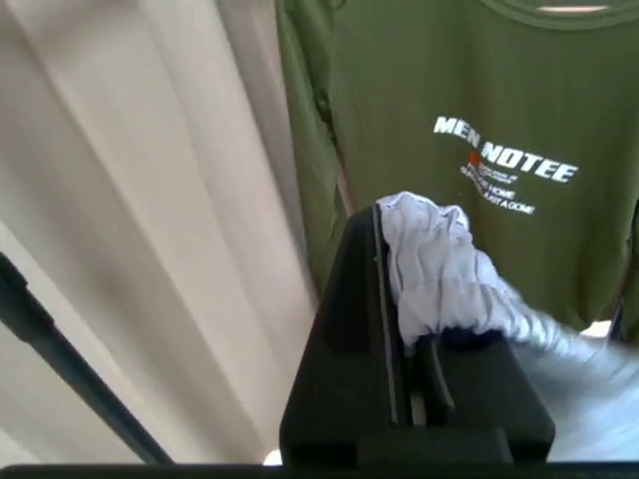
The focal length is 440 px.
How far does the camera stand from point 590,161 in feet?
1.169

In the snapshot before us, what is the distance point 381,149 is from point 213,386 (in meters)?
0.560

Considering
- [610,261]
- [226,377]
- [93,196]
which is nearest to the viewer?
[610,261]

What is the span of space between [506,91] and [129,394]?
25.34 inches

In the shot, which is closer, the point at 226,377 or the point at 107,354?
the point at 107,354

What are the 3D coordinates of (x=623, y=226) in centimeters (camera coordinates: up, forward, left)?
(1.2, 37.0, -27.6)

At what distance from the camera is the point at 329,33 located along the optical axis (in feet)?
1.393

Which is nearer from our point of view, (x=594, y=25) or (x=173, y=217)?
(x=594, y=25)

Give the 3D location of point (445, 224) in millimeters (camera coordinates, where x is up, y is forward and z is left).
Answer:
(4, 105, -31)

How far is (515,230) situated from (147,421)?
0.623 meters

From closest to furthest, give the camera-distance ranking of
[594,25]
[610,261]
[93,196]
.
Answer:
[594,25], [610,261], [93,196]

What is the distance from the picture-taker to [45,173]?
491 millimetres

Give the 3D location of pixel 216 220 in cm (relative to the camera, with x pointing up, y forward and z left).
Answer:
(2.6, 57.2, 13.1)

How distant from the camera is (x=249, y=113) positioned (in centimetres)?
44.4

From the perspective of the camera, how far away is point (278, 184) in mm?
531

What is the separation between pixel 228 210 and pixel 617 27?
41.1 cm

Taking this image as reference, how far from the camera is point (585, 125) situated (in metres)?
0.342

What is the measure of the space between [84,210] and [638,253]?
1.945 feet

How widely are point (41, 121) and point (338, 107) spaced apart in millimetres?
310

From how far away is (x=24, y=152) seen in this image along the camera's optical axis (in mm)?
469

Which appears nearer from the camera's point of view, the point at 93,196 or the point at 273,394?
the point at 93,196

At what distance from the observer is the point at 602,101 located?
323 millimetres

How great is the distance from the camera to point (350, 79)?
1.440 feet
